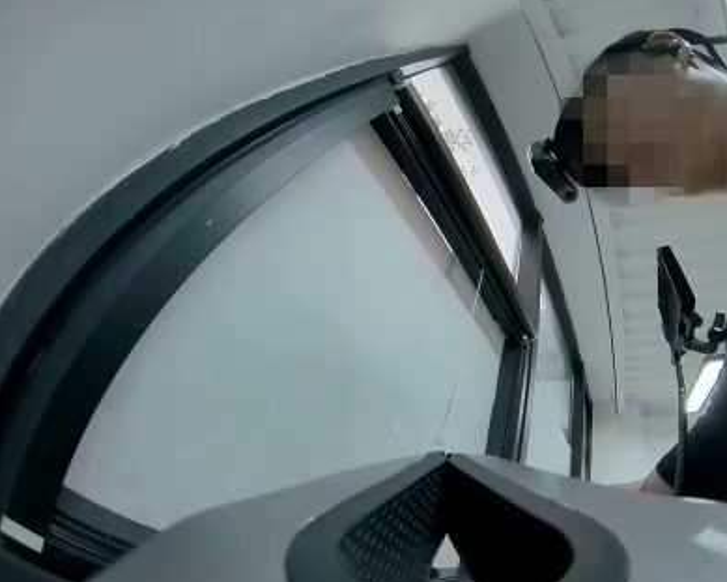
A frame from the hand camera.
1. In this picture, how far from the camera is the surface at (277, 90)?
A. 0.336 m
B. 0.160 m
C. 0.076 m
A.
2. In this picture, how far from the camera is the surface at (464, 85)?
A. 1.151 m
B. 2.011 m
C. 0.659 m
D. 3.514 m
A.
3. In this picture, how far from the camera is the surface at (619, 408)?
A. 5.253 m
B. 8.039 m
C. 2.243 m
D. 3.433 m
C.
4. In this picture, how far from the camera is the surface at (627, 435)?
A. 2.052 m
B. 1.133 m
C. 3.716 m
A.
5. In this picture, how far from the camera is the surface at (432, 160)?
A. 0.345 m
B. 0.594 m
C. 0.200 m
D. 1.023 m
B.
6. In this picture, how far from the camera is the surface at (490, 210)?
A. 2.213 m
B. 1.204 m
B.
